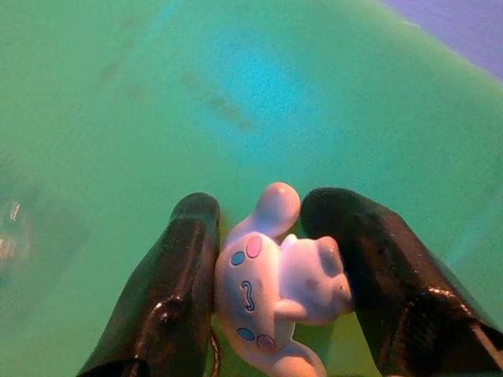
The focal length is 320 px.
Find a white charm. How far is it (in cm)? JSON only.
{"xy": [279, 287], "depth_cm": 7.8}
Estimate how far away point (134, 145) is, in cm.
11.9
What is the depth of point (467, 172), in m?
0.11
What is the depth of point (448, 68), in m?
0.11
